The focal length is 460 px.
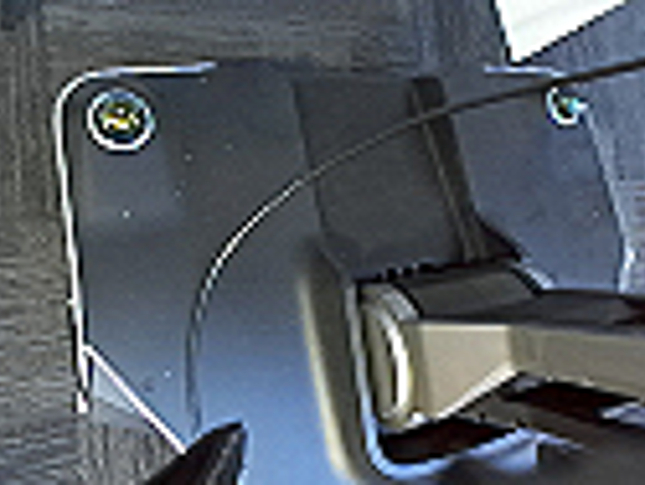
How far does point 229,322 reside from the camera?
0.43 meters

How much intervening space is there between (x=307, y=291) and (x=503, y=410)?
203 mm

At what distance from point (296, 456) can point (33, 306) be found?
0.43 meters

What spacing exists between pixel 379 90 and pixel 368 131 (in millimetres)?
65

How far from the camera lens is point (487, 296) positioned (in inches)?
16.20

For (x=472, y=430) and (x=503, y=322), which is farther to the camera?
(x=472, y=430)

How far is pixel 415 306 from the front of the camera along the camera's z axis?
0.39 metres

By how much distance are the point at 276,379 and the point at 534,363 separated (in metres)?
0.24

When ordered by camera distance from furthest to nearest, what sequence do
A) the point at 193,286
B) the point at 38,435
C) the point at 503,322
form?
the point at 38,435
the point at 193,286
the point at 503,322

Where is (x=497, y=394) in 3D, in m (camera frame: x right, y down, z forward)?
(0.116, 0.101, 0.307)

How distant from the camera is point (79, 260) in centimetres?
38.7

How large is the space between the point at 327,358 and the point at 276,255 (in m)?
0.11

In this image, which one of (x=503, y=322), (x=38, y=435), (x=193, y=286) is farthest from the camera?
(x=38, y=435)

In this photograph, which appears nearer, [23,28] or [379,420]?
[379,420]

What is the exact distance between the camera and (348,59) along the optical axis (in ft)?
2.73

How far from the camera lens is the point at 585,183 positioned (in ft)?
2.02

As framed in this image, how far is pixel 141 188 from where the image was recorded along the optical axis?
1.348 ft

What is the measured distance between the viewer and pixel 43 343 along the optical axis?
1.992 feet

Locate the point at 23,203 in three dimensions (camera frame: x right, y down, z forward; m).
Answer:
(-0.411, -0.053, 0.618)

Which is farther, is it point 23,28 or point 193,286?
point 23,28

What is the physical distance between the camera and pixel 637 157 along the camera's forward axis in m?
1.10

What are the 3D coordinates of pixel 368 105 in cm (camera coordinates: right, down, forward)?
(5.6, -16.6, 57.1)

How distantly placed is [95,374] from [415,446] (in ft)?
0.99
